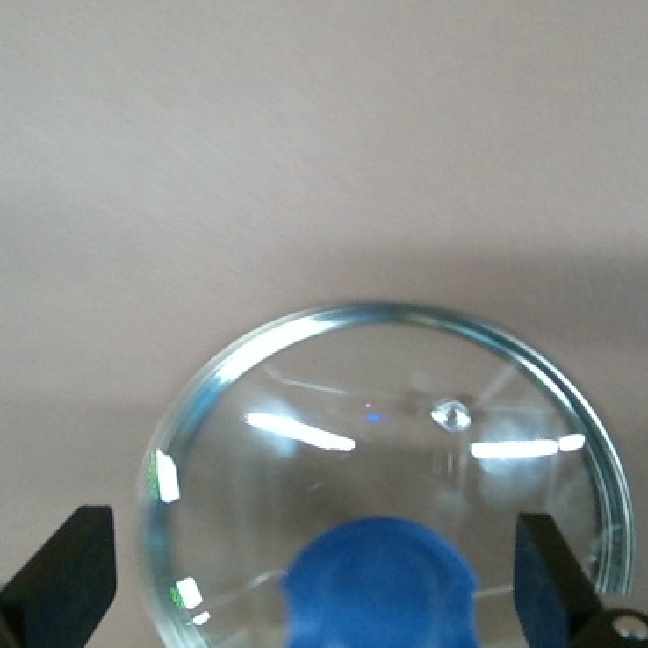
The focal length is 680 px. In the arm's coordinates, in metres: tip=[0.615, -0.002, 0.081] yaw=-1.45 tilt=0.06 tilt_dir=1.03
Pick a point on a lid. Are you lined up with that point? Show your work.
Lid: pixel (343, 469)
Going straight down, the gripper lands at: (340, 453)
Gap right in the image ≈ 0.000 m
Gap up in the image ≈ -0.006 m
Image right, in the arm's axes = (cos(yaw), sin(yaw)) = (cos(-1.45), sin(-1.45)) = (0.121, -0.993)
Image up, in the arm's axes = (-sin(yaw), cos(yaw)) = (0.993, 0.121)
Move = gap right · image right + gap up · image up = 0.000 · (0.121, -0.993) + (-0.006) · (0.993, 0.121) = (-0.006, -0.001) m
Goal = tip + move = (0.615, -0.002) + (-0.006, -0.001) = (0.609, -0.003) m
Length of the move = √((-0.006)² + (-0.001)²) = 0.006 m
Lined up (within 0.02 m)? 0.006 < 0.02, so yes
